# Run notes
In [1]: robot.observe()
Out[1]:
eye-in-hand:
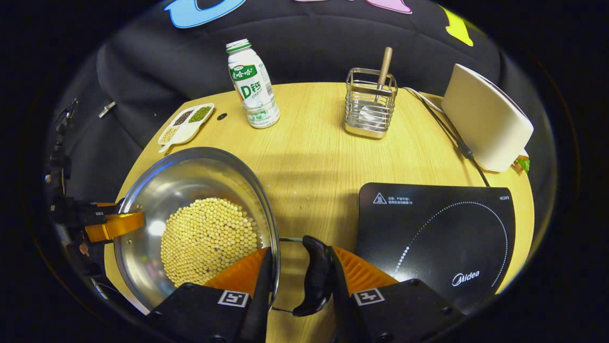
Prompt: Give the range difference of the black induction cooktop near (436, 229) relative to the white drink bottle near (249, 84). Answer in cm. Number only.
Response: -10.9

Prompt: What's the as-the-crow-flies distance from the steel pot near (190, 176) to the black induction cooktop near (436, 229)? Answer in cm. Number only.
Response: 30.4

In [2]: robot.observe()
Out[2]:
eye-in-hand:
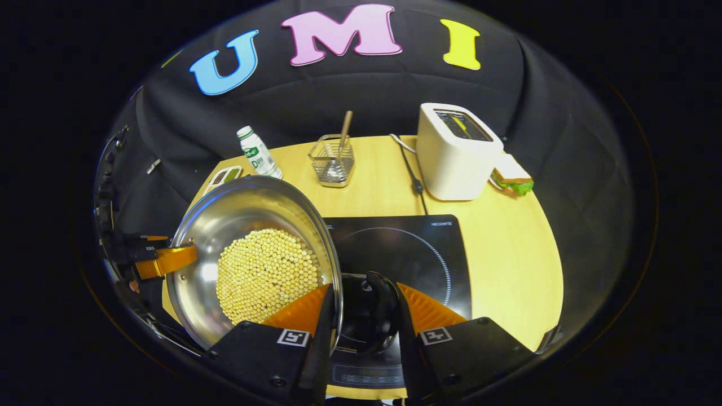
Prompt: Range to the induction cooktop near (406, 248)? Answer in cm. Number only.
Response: 27.0

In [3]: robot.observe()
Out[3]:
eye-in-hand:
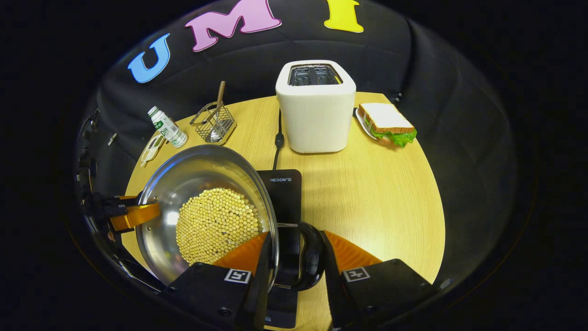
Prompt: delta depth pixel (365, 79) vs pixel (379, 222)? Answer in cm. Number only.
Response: 32.7

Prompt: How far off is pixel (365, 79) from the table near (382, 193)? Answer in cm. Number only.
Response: 62.3

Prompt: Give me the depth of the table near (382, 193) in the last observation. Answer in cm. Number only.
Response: 24.0

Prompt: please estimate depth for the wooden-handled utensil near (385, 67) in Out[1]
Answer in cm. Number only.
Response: 23.0

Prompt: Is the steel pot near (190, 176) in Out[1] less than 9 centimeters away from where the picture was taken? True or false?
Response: false

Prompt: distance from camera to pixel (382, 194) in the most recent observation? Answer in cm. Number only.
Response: 23.8

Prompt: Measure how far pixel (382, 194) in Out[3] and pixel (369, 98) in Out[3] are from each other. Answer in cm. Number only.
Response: 36.5

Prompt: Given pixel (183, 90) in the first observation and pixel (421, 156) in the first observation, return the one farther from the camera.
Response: pixel (183, 90) in the first observation

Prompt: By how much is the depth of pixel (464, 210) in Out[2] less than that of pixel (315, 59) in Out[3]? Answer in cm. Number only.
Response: 10.9

